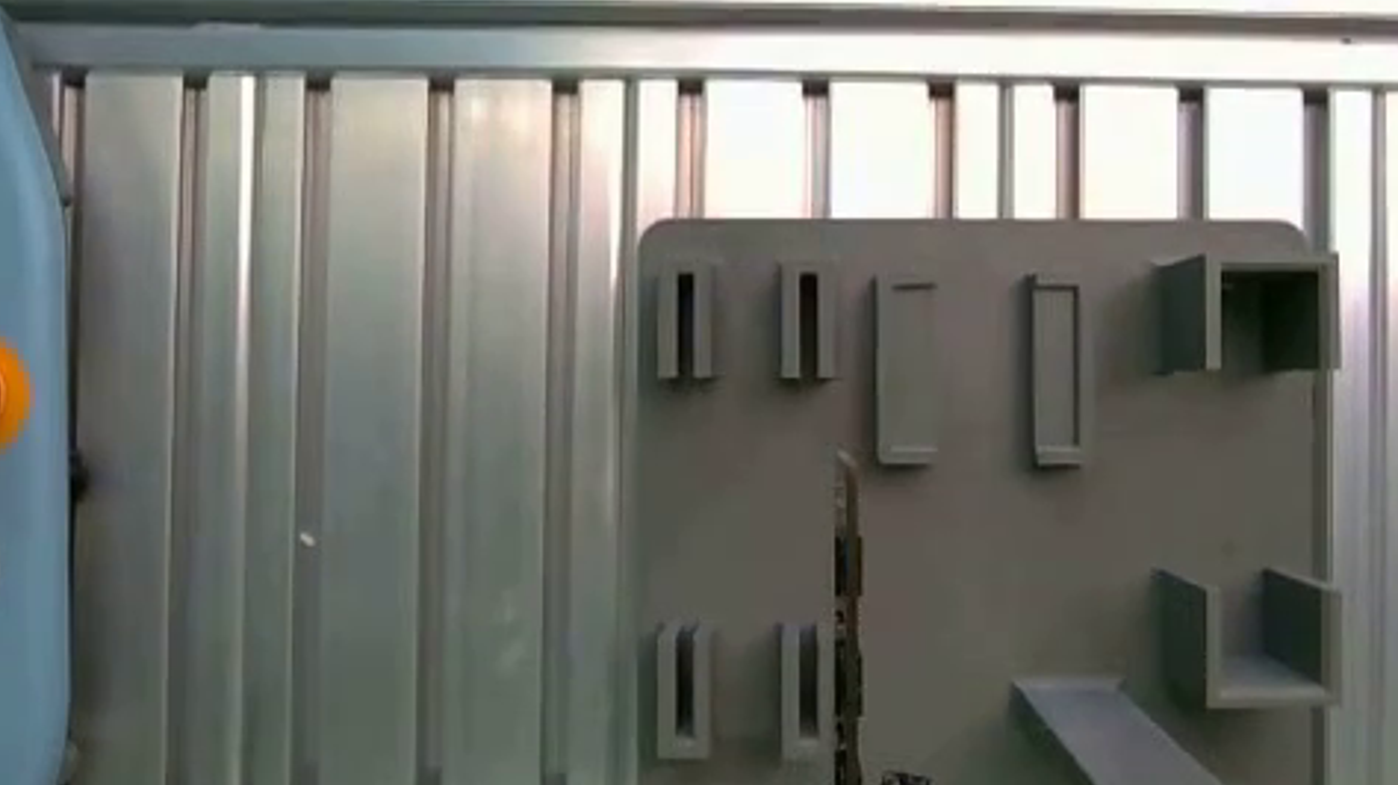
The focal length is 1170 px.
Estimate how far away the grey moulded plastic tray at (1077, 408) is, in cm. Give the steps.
Actual span ≈ 20.0 cm
Edges: (638, 596), (1334, 596)
Span in pixels = 1334 − 638 = 696 px
Distance from the camera = focal length × actual span ÷ span in pixels = 1170 × 20.0 ÷ 696 = 33.6 cm
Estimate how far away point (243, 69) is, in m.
0.367
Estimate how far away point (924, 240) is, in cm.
35.8
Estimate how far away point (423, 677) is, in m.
0.365
